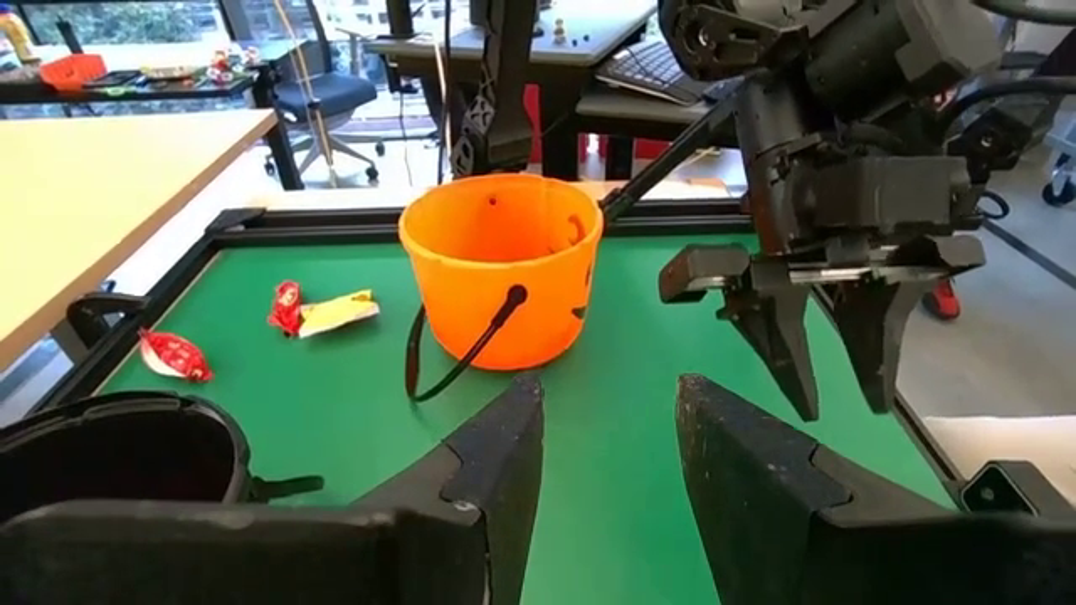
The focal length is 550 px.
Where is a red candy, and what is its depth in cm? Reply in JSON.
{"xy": [174, 358], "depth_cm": 51.0}
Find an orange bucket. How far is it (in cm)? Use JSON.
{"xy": [501, 229], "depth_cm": 57.3}
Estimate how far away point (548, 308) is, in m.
0.456
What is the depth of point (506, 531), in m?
0.072
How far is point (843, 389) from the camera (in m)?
0.488
